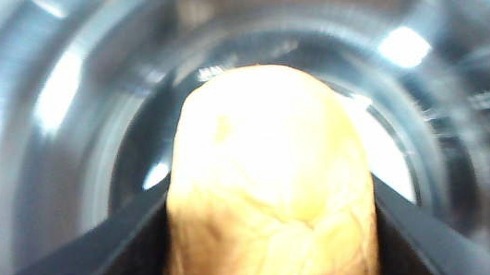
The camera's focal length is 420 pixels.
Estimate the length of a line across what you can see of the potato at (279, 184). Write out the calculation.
True size ≈ 4.4 cm
Endpoints: (171, 184), (371, 184)
Size in the image = 371 − 171 = 200 px
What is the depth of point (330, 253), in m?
0.08
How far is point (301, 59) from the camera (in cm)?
20.6
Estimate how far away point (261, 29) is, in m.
0.20
